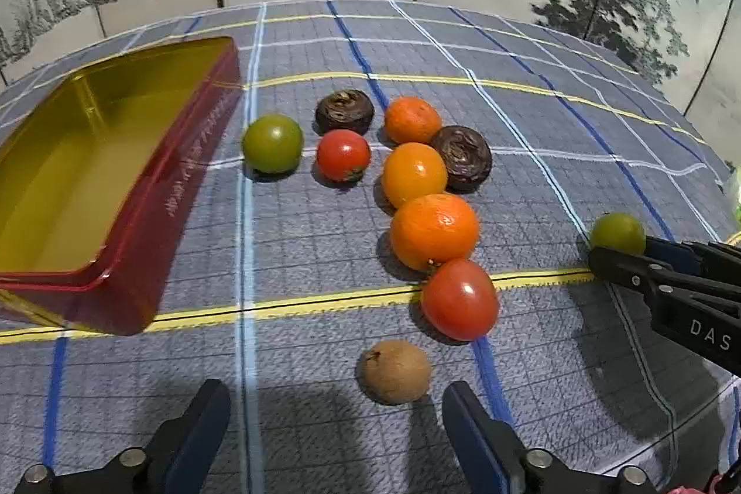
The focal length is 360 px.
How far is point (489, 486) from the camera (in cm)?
7.0
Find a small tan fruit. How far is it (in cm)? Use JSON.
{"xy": [393, 367], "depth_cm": 12.2}
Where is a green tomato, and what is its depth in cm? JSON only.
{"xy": [273, 140], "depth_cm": 18.1}
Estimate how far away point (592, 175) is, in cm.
22.1
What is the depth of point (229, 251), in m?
0.18
